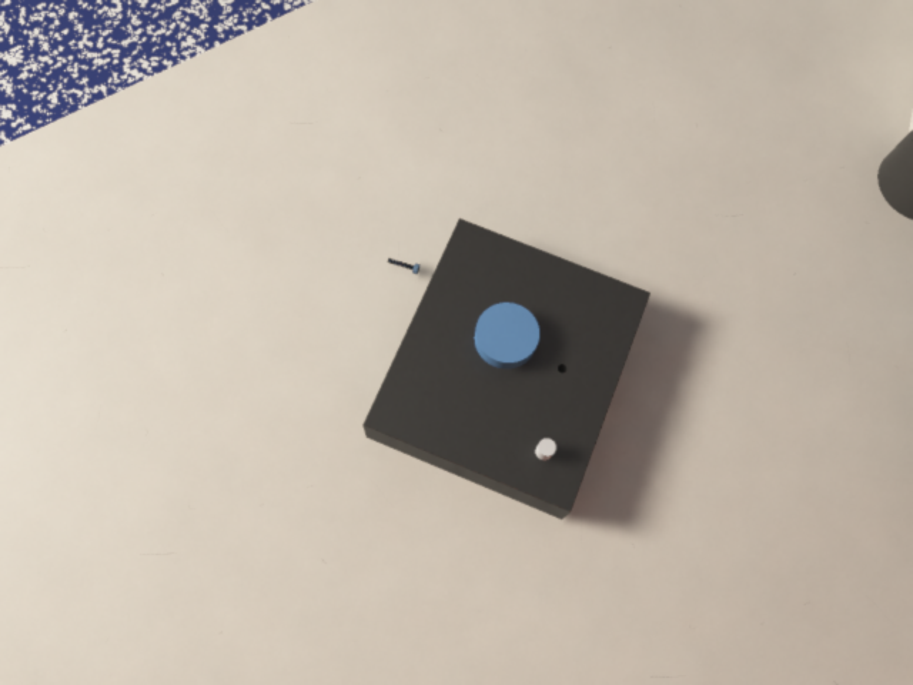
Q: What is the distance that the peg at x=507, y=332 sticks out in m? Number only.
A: 0.010
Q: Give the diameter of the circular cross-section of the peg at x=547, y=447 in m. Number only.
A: 0.008
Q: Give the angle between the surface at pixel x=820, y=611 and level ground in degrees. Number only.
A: 0
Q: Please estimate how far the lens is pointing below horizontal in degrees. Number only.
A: 71
